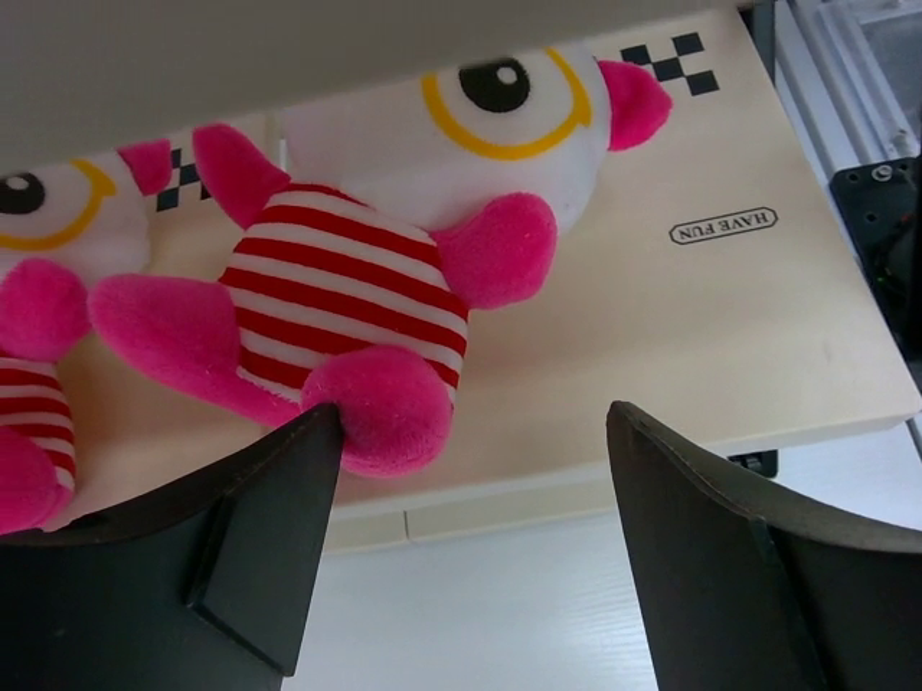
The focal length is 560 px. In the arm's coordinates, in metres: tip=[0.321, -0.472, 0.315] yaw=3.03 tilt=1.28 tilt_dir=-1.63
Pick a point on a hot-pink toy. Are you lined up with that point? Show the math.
Hot-pink toy: pixel (347, 295)
Where the gripper would land if it went straight down: (502, 461)
Gap right in the image: about -0.036 m
Gap up in the image: about 0.038 m
Image right, in the arm's axes = (cos(yaw), sin(yaw)) = (cos(3.03), sin(3.03)) = (-0.994, 0.111)
Image up, in the arm's axes = (-sin(yaw), cos(yaw)) = (-0.111, -0.994)
Move = gap right * image right + gap up * image up = -0.036 * (-0.994, 0.111) + 0.038 * (-0.111, -0.994) = (0.032, -0.042) m
Target = tip + move = (0.321, -0.472) + (0.032, -0.042) = (0.353, -0.514) m
Distance to move = sqrt(0.032^2 + (-0.042)^2) = 0.053 m
Lined up (within 0.02 m)? 0.053 >= 0.02, so no
